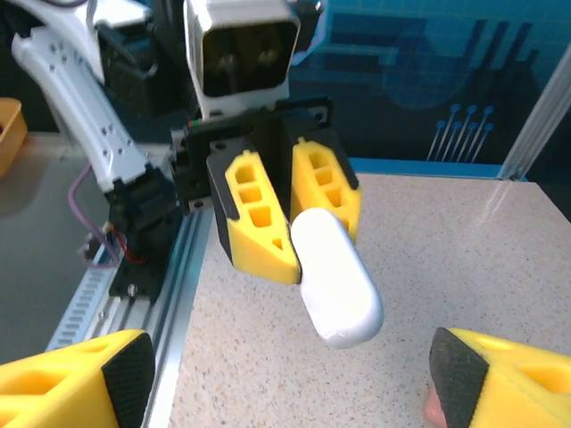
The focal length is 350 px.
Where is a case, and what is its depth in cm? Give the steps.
Pixel: (334, 281)
Opposite edges: (303, 213), (362, 342)
Apparent size = √((362 − 303)² + (342 − 213)²) = 142 px
True size ≈ 5.8 cm
Depth = focal length × true size / apparent size = 350 × 5.8 / 142 = 14.3 cm
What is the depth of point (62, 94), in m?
0.412
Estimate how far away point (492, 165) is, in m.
0.852
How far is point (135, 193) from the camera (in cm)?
46.0
